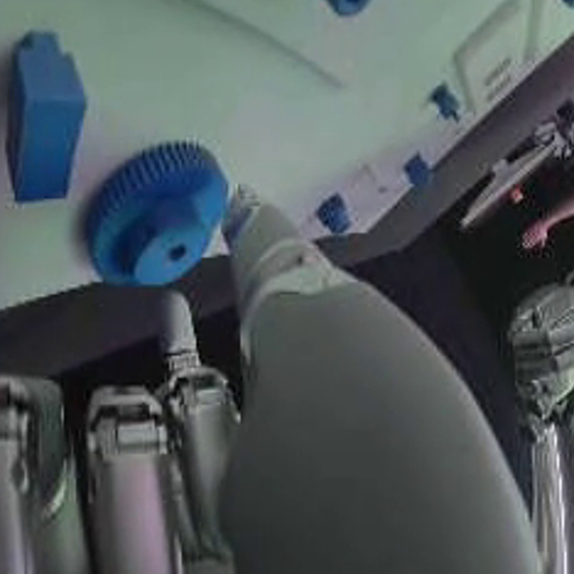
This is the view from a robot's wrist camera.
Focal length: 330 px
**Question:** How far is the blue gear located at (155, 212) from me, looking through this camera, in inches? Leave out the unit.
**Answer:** 4.4

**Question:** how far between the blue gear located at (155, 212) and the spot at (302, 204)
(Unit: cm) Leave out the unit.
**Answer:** 13.3

